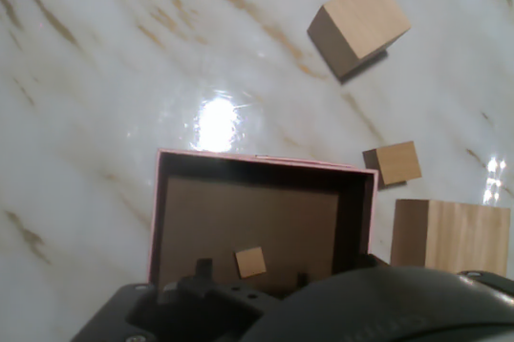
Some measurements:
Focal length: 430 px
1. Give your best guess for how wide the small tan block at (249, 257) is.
Just about 2.1cm.
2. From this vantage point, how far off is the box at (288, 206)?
Approximately 35.7cm.
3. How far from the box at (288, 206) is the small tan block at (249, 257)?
5.2cm or so.
